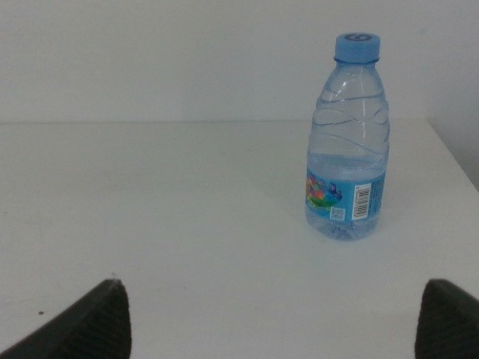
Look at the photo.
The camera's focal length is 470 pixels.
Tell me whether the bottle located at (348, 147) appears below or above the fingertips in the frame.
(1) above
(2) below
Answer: (1) above
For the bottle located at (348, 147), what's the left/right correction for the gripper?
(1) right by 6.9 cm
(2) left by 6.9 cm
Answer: (1) right by 6.9 cm
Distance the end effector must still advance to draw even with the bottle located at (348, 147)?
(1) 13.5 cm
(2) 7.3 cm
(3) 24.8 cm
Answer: (3) 24.8 cm
